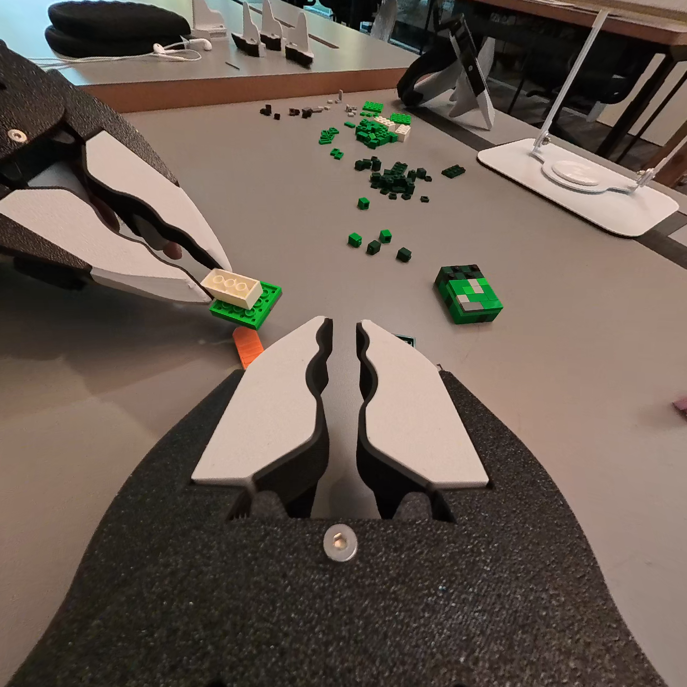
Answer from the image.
What's the camera depth reading for the surface at 272,128, in m?
Answer:
~0.407 metres.
In this picture, how far from the camera is the surface at 13,179, in m?
Answer:
~0.130 metres.
How far into the scene is the surface at 10,92, counting from the camera, in m?
Answer:
~0.131 metres.
Figure out whether the surface at 402,13 or the surface at 583,123 is nearer the camera.
Answer:
The surface at 583,123.
For this image, determine the depth of the surface at 288,511. Answer in m.
Answer:
~0.141 metres.
What distance is the surface at 564,37 from the camera at, in m?
Answer:
~1.227 metres.
